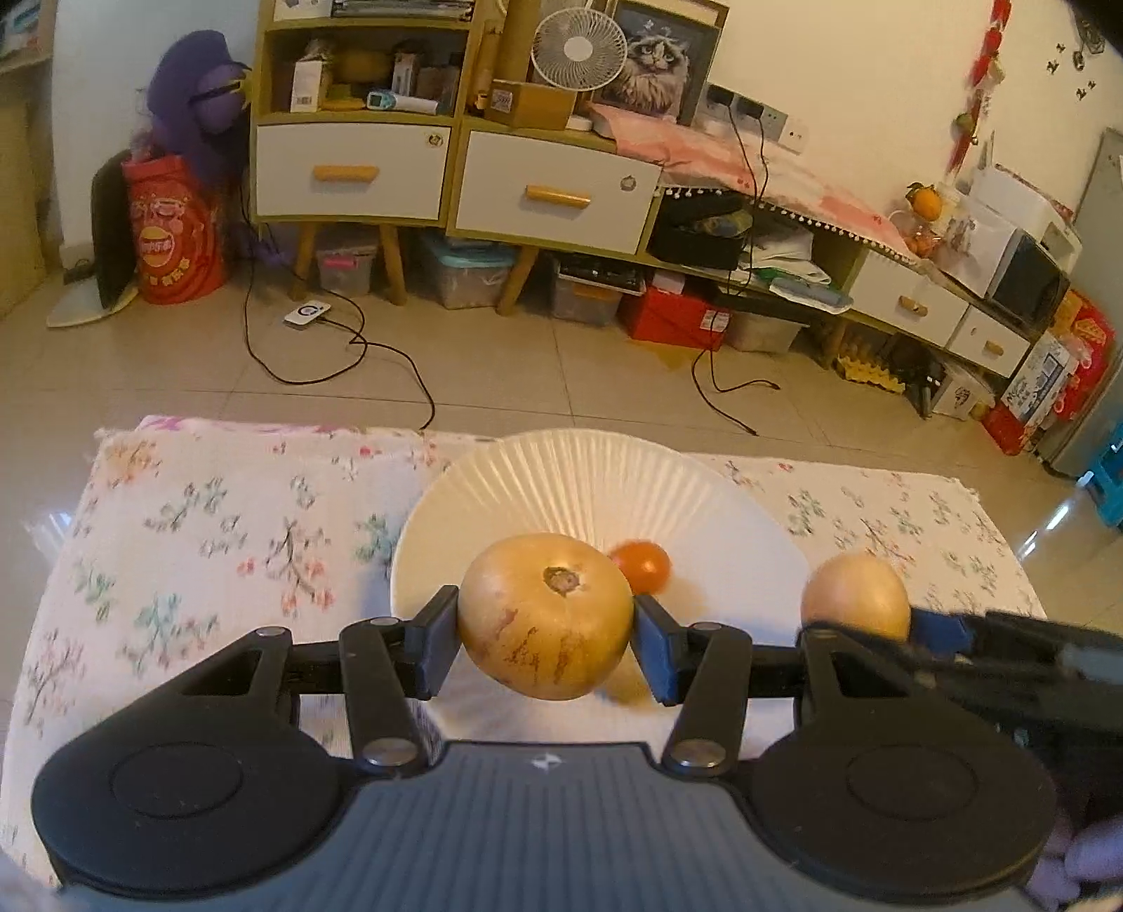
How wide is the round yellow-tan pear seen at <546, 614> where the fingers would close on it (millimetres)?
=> 47
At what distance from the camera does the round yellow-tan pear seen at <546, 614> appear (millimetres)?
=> 128
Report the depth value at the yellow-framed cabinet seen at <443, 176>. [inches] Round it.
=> 32
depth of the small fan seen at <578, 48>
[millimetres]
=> 737
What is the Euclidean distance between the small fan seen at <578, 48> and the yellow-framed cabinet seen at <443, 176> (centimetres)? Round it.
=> 38
